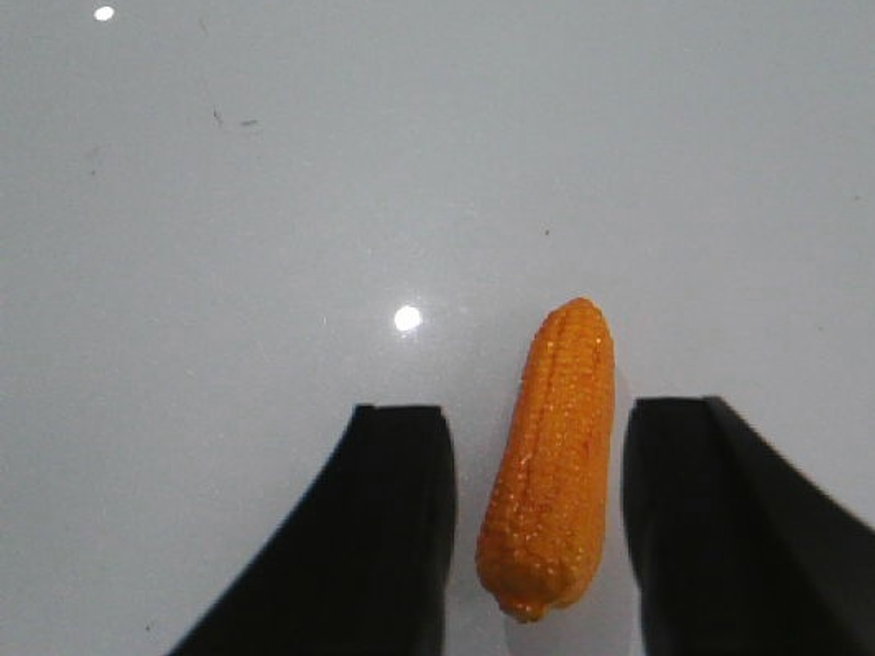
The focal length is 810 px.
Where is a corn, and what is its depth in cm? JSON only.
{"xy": [538, 549], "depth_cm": 27.9}
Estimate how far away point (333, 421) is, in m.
0.371
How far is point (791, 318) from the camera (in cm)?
38.5
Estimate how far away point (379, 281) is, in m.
0.414
